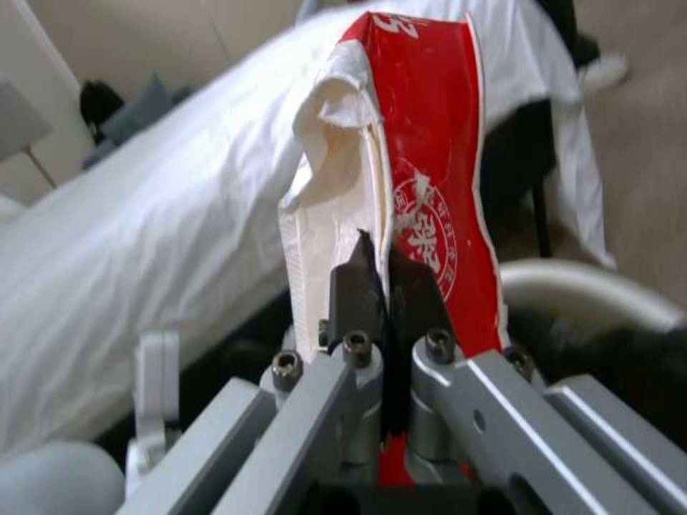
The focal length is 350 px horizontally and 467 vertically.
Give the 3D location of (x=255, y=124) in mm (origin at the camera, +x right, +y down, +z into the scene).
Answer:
(-169, -184, 649)

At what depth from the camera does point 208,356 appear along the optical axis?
62.9 cm

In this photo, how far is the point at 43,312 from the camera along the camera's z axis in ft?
1.987

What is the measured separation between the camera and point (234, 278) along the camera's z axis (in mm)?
607

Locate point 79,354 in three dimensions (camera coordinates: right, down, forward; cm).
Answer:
(-46.1, 12.8, 59.7)

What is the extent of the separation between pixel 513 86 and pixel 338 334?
2.138 feet

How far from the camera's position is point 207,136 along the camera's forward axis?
0.706 m

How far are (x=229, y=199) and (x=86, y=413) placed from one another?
38.1 centimetres

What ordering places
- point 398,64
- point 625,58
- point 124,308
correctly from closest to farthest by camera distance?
point 398,64, point 124,308, point 625,58

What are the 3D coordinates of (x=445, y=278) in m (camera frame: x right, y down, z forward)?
(0.043, 0.007, 0.151)

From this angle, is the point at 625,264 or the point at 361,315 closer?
the point at 361,315

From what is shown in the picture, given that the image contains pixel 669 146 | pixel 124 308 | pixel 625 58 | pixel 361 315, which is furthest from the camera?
pixel 625 58

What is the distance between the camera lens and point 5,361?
23.21 inches

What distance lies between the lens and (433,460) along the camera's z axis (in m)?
0.095

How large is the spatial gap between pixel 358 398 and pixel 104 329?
0.661 m

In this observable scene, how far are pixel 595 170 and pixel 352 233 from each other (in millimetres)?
809

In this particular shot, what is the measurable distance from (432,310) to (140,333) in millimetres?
616

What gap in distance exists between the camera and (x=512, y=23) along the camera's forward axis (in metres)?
0.613

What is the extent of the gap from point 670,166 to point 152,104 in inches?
120.19

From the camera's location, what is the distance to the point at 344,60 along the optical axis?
0.136m

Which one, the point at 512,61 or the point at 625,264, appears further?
the point at 625,264

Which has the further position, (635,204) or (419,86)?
(635,204)

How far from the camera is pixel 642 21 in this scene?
134.5 centimetres
